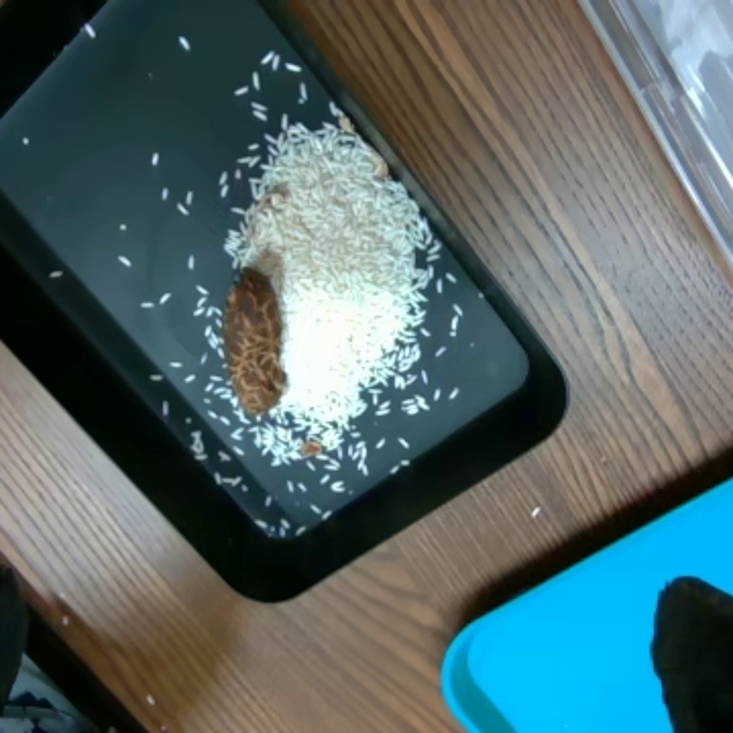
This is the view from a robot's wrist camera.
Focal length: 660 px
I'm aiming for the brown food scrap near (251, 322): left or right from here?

Left

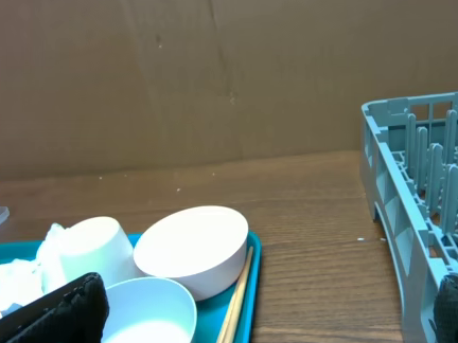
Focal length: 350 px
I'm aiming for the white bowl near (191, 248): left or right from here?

Left

